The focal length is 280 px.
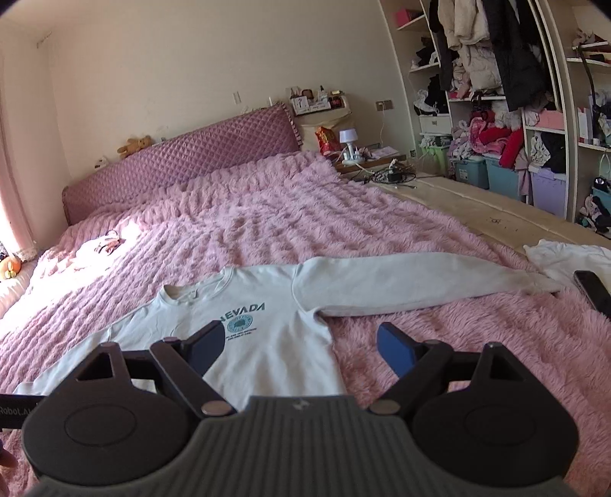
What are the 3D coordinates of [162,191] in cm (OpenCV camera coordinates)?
(-98.9, -46.6, 182.6)

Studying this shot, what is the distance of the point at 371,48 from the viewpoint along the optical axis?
6.613 feet

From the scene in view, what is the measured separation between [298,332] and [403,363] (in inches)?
13.27

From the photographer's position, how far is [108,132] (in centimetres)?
185.8

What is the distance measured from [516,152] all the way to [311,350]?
5.969 feet

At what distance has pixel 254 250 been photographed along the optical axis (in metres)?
0.765

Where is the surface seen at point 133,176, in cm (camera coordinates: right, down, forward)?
(-127.5, -61.2, 184.4)

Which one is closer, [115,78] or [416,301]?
[416,301]

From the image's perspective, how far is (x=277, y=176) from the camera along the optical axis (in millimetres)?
1606

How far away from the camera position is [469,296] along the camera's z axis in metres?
0.355

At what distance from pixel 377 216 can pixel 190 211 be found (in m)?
1.184

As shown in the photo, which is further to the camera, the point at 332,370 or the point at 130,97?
the point at 130,97

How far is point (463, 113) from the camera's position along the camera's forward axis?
183.5 centimetres

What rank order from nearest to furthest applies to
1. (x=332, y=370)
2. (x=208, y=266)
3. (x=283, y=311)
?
(x=332, y=370), (x=283, y=311), (x=208, y=266)

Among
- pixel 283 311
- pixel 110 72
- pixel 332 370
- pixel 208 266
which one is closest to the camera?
pixel 332 370

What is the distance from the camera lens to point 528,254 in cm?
49.4

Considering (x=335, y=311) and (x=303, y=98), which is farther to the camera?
(x=303, y=98)

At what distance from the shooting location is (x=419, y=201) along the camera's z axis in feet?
3.182

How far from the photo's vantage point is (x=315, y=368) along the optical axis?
0.349 metres

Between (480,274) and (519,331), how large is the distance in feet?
0.485

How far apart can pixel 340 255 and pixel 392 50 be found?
251.8 cm

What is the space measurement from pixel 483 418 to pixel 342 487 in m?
0.035

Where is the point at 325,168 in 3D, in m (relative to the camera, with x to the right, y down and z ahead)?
(0.123, -0.457, 1.435)
